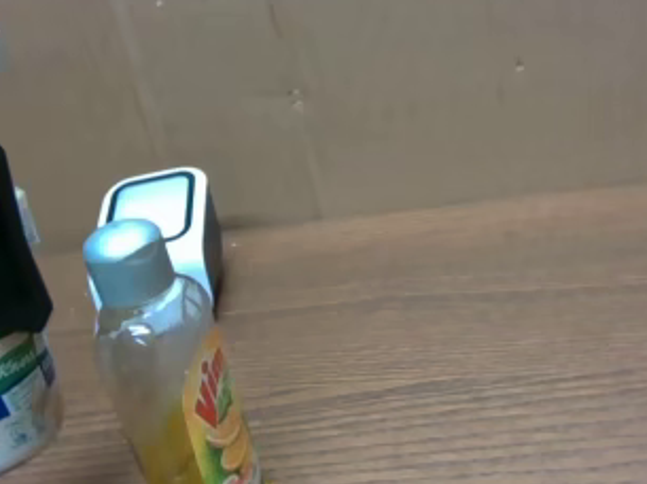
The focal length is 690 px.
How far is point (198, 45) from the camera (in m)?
0.603
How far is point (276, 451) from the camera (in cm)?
38.0
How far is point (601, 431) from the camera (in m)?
0.343
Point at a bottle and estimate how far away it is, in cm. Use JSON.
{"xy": [160, 349], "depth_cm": 26.3}
